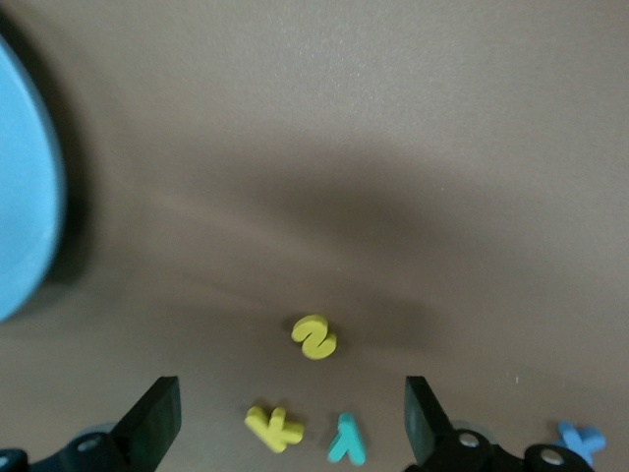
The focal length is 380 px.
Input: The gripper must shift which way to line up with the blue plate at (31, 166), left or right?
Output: Going by the photo, left.
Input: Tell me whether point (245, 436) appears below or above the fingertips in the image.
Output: In the image, point (245, 436) is below the fingertips.
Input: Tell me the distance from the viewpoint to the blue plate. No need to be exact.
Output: I'd estimate 188 mm.
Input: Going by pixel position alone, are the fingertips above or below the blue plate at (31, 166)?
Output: In the image, the fingertips are below the blue plate at (31, 166).
